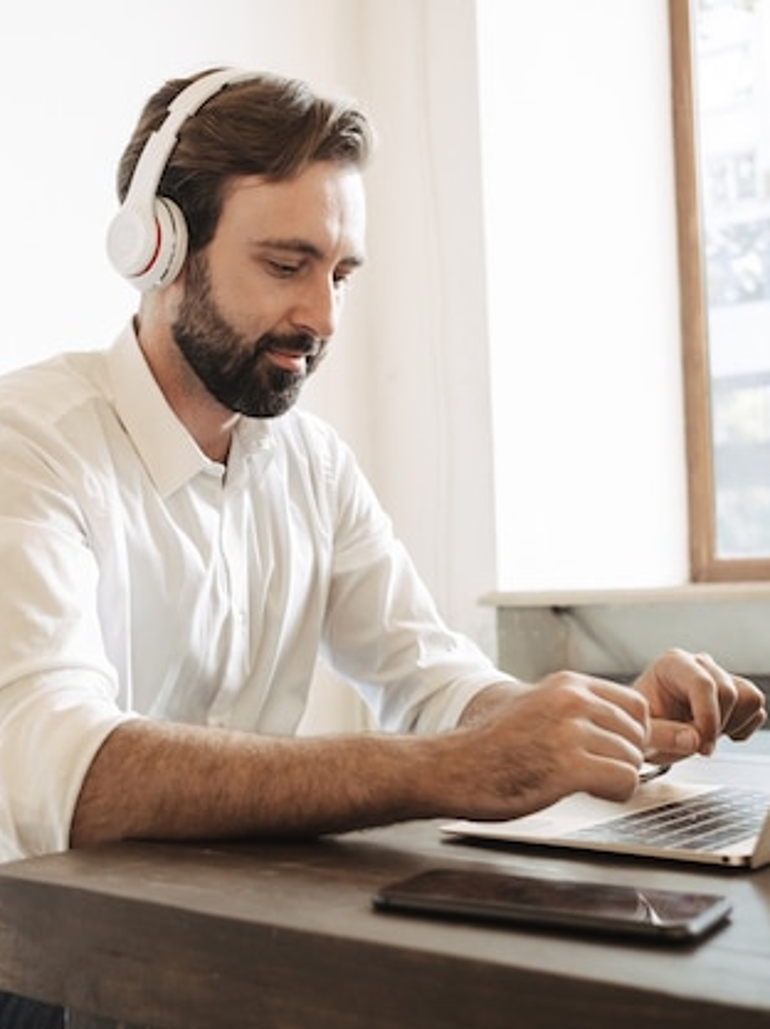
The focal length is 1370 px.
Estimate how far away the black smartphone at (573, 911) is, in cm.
65.8
